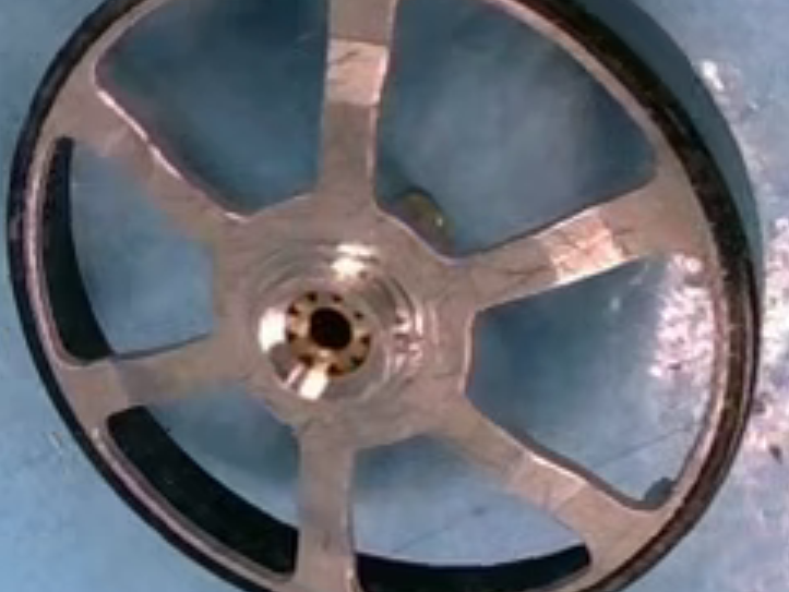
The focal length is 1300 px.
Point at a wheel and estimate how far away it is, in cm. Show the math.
Location: (348, 309)
Endpoints: (14, 269), (757, 269)
Span in pixels = 757 - 14 = 743 px
Actual span: about 8.1 cm
Distance from the camera = focal length * actual span / span in pixels = 1300 * 8.1 / 743 = 14.2 cm
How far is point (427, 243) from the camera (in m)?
0.131
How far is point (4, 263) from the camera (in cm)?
16.4
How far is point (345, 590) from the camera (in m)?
0.145
